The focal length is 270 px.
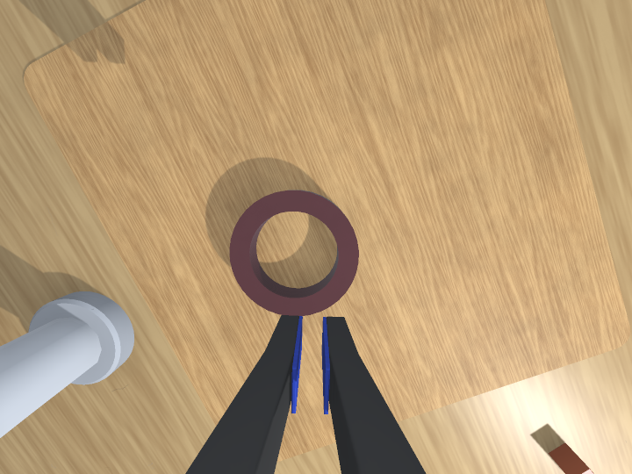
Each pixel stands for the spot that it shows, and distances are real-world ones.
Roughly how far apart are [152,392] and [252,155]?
27.0 cm

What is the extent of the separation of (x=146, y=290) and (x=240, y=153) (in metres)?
0.16

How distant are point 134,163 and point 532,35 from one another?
35.1 cm

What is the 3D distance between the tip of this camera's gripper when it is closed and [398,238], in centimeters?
15.6

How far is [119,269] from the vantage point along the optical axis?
268 mm

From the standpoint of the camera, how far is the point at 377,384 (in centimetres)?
27.9

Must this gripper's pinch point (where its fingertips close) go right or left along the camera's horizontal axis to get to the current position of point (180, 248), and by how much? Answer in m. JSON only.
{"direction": "left", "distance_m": 0.127}

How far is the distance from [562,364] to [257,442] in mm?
339

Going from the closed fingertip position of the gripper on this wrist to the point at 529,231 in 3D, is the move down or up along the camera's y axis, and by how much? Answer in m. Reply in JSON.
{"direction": "up", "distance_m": 0.048}

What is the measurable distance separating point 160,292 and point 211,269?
2.29 inches

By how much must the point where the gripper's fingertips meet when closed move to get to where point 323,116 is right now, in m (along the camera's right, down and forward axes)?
(0.008, -0.146, 0.113)

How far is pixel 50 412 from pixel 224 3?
447mm

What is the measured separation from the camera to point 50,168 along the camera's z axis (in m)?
0.25

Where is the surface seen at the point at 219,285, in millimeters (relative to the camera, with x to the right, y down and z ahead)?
(-94, 47, 265)

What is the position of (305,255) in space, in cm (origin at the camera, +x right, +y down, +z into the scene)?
(-0.9, 1.8, 25.7)

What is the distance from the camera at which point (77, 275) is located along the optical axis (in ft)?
0.89

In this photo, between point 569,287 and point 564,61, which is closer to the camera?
point 564,61

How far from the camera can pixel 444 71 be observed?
0.23 meters

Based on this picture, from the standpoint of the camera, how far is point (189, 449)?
303 millimetres

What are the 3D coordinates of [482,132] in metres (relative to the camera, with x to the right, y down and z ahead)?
(0.141, -0.089, 0.233)

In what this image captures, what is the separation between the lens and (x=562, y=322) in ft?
0.85

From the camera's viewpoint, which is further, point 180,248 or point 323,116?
point 180,248

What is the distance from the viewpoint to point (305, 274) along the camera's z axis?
10.25 inches

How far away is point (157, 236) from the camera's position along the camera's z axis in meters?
0.26
